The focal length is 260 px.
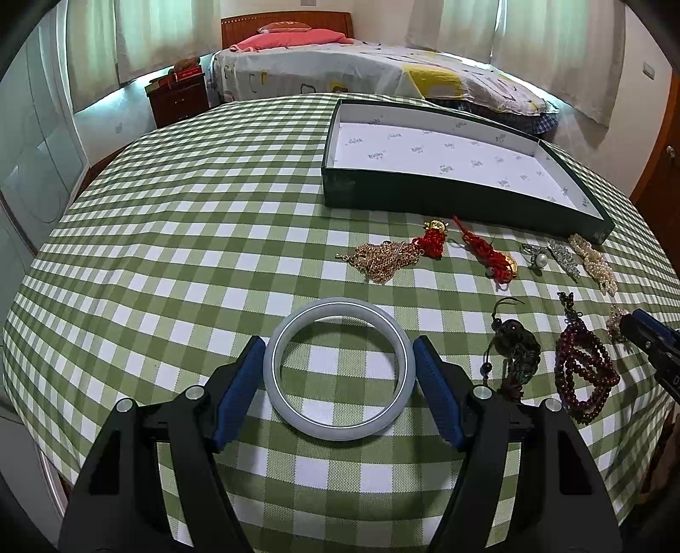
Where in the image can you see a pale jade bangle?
(340, 309)

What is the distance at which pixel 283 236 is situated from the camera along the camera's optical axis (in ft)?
0.595

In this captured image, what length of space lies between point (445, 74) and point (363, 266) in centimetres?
66.6

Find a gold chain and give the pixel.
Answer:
[383, 257]

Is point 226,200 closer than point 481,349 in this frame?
No

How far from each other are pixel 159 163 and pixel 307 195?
243 millimetres

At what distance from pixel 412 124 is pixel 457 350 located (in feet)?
1.038

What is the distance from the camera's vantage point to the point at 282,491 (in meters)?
0.085

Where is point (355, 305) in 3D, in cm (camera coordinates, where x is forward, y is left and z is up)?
(13.0, -0.7, -1.5)

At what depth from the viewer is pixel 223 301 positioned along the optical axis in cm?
14.7

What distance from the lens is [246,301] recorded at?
0.148 m

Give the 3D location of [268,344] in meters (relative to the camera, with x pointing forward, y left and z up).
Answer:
(0.120, 0.035, -0.033)

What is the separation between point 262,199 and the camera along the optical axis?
208 mm

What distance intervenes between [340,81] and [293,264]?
2.297 feet

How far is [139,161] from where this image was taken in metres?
0.286

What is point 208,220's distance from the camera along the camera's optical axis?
0.193m

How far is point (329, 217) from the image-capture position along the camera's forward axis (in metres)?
0.195

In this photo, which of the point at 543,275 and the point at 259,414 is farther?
the point at 543,275
